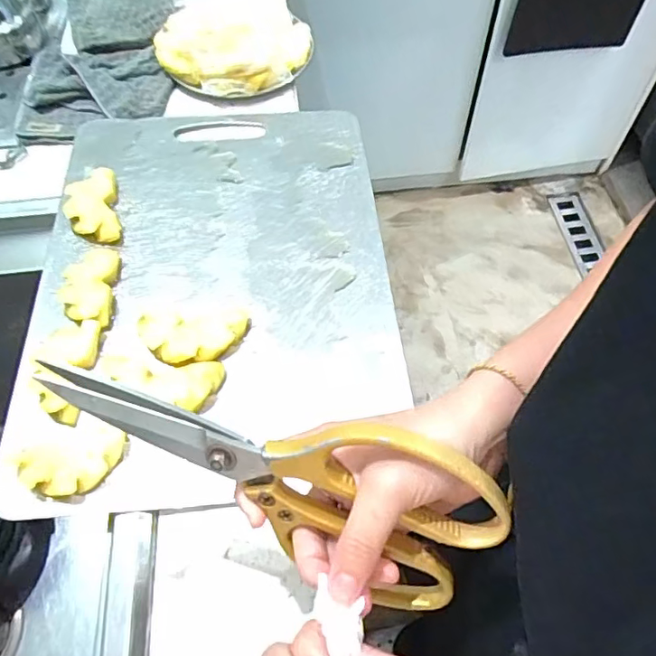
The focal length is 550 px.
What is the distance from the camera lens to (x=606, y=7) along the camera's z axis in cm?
106.5

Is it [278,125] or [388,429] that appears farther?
[278,125]

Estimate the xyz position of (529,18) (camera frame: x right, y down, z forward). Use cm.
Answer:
(38.7, -59.5, 104.9)

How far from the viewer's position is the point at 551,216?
1442 mm

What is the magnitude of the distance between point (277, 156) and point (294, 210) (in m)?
0.069

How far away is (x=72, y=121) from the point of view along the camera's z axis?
0.539 metres

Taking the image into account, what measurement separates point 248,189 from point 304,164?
0.196 feet

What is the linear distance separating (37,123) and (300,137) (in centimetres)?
25.7

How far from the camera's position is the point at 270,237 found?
1.524 ft

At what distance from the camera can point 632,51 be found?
115.4cm

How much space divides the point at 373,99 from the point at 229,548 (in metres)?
1.265

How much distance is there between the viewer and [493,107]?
1.233 m

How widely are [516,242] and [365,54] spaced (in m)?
0.590

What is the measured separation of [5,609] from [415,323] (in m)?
0.953

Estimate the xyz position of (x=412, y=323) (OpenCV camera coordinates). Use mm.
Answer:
(201, -10, 1300)

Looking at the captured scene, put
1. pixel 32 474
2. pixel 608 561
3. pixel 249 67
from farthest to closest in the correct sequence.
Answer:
1. pixel 249 67
2. pixel 32 474
3. pixel 608 561

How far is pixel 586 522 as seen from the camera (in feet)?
0.676

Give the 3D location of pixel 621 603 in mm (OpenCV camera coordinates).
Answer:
(101, 95, 189)

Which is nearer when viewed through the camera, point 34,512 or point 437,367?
point 34,512

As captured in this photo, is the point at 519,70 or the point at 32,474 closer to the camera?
the point at 32,474

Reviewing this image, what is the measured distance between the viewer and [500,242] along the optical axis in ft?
4.609

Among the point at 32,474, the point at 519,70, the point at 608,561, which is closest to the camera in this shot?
the point at 608,561

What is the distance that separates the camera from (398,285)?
1337 mm
